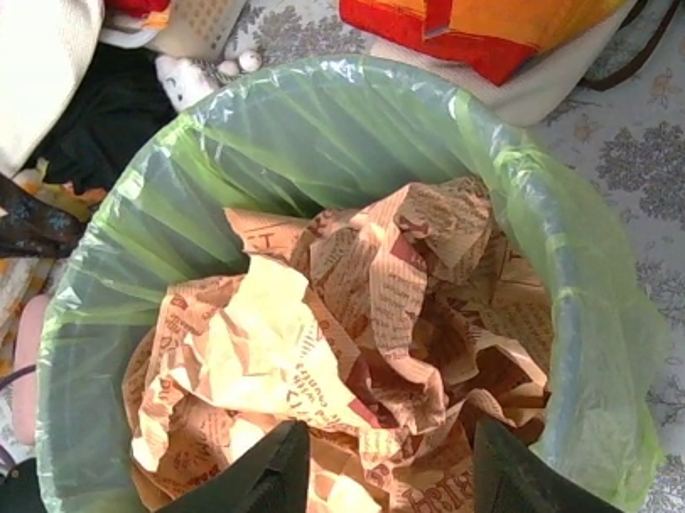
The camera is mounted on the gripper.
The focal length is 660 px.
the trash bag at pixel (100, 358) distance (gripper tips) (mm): 192
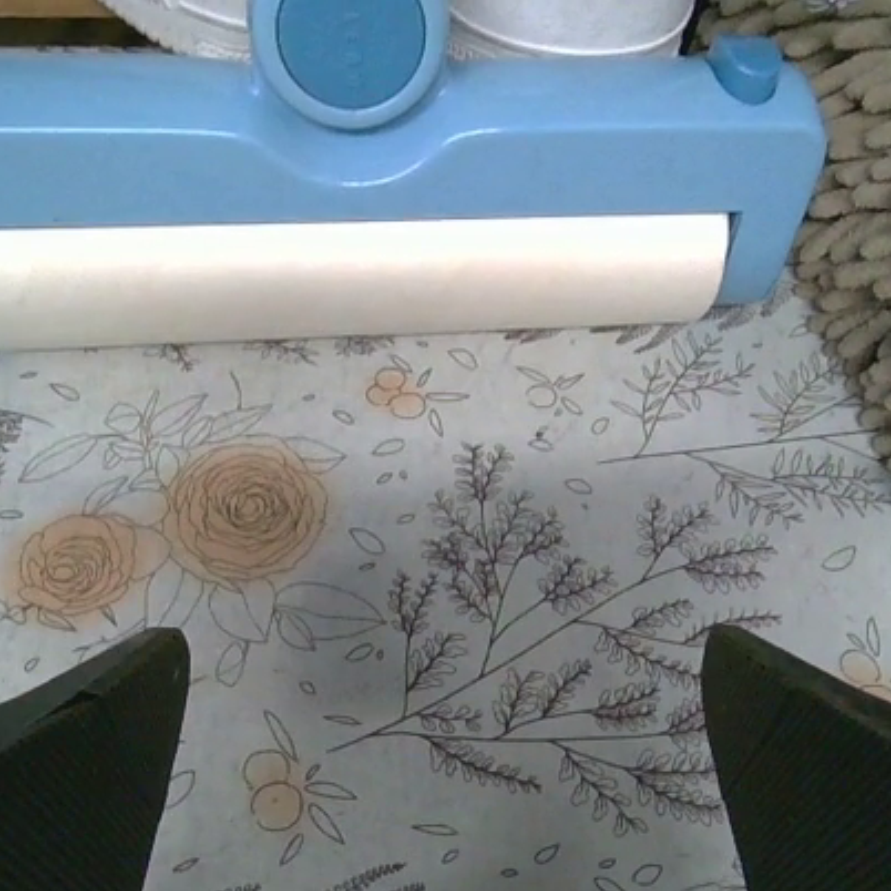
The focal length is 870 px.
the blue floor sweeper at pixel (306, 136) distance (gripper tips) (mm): 114
